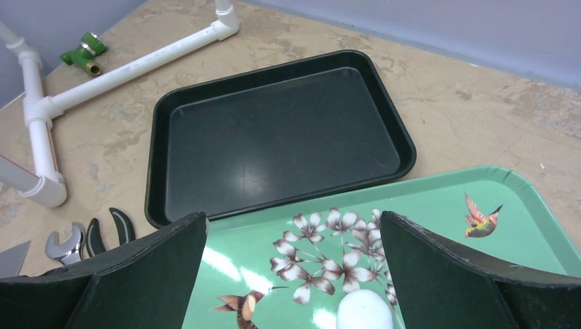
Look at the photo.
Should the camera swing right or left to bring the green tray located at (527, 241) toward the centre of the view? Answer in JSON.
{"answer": "right"}
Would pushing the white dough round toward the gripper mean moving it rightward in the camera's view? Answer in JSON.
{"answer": "no"}
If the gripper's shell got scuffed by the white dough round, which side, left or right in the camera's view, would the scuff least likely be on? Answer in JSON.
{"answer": "left"}
